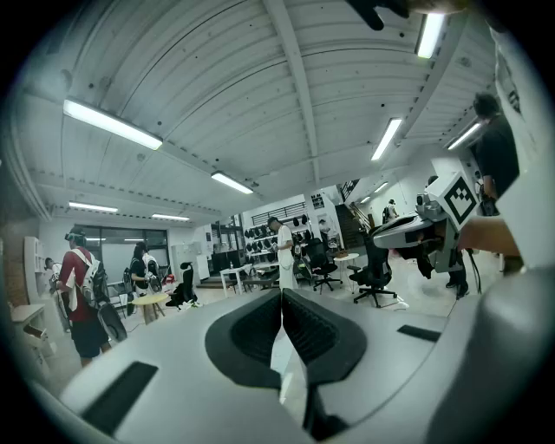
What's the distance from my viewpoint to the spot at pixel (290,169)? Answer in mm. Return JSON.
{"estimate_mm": 3086}

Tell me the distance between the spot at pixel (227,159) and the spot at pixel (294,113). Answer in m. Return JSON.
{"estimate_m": 1.416}

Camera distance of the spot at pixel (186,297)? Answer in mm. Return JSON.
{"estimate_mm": 1968}

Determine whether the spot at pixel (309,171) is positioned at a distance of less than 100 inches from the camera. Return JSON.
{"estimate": false}

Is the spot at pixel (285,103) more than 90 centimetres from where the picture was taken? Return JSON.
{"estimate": true}

